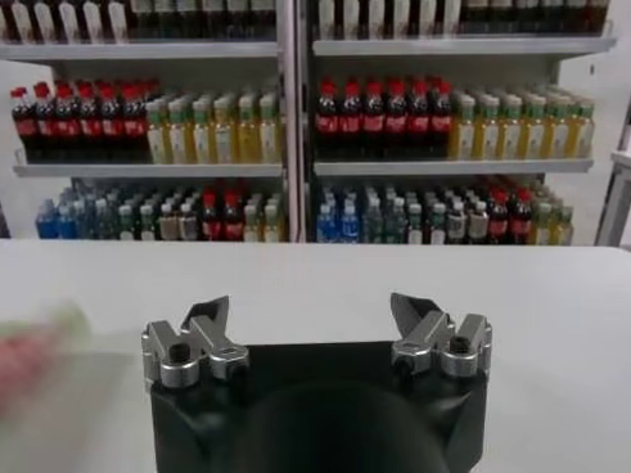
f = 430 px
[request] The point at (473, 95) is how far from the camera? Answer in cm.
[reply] 137.4 cm, roughly.
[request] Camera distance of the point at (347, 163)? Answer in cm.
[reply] I'd estimate 133.8 cm.
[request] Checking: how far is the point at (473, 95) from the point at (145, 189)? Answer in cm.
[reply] About 123.5 cm apart.
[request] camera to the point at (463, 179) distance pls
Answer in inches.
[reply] Its depth is about 62.7 in.
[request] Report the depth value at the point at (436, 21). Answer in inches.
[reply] 49.7 in.
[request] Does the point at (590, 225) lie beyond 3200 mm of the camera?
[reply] no
